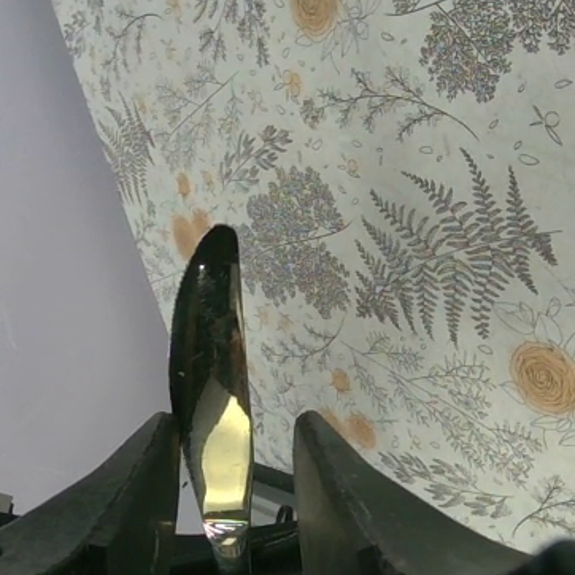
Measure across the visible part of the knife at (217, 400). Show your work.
Actual size ≈ 1.6 cm
Endpoints: (172, 404), (248, 398)
Size in pixels = √((248 − 172)² + (404 − 398)²) = 76 px
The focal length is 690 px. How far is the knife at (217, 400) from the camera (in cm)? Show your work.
Depth = focal length × actual size / size in pixels = 690 × 1.6 / 76 = 14.5 cm
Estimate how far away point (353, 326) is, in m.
0.46
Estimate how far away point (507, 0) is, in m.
0.28
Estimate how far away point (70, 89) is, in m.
0.74
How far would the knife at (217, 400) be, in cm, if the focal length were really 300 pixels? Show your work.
Depth = focal length × actual size / size in pixels = 300 × 1.6 / 76 = 6.3 cm
